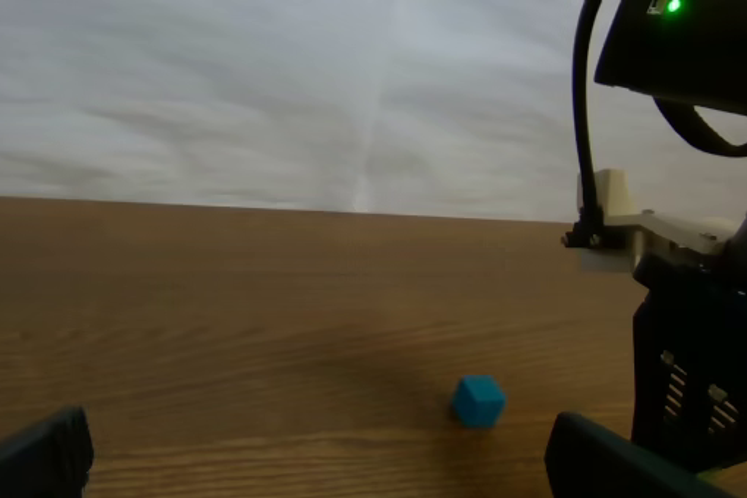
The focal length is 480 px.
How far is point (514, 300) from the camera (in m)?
0.534
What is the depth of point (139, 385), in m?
0.342
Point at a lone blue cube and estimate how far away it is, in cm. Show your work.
Location: (478, 402)
Edges: (451, 402), (506, 402)
Apparent size = 506 − 451 = 55 px
Actual size ≈ 3.9 cm
Distance = focal length × actual size / apparent size = 480 × 3.9 / 55 = 34.0 cm
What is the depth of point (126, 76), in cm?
53.6
